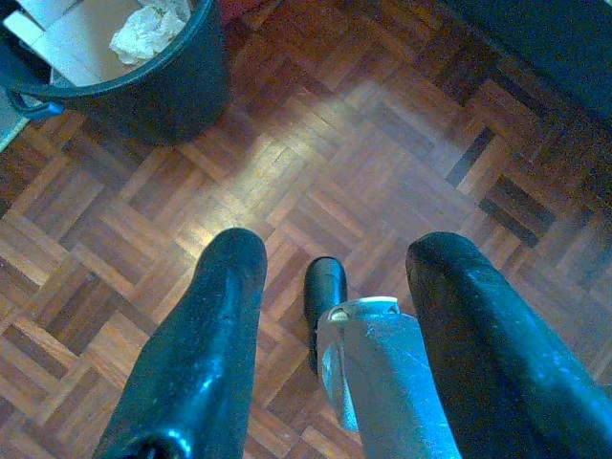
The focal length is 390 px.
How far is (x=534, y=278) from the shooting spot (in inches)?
25.48

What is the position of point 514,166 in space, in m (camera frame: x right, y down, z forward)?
(0.362, -0.110, 0.664)

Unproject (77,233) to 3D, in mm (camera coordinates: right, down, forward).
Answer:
(-382, 7, 638)

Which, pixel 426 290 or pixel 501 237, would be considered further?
pixel 501 237

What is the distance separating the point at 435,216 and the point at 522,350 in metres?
0.623

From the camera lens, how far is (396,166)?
658 millimetres

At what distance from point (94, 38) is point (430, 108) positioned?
1.722ft

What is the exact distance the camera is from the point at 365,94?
66.9 centimetres

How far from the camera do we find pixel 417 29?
68.1cm

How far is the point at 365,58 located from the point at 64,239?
60.0cm

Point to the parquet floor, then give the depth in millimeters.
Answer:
[402, 143], 662 millimeters

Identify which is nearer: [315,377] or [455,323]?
[455,323]

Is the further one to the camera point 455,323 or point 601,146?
point 601,146

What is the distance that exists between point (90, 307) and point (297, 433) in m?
0.398

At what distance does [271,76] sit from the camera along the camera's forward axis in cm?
66.7

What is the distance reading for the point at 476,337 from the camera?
65mm

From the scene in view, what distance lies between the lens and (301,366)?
0.628 metres

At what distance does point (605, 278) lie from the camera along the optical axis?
65.2cm
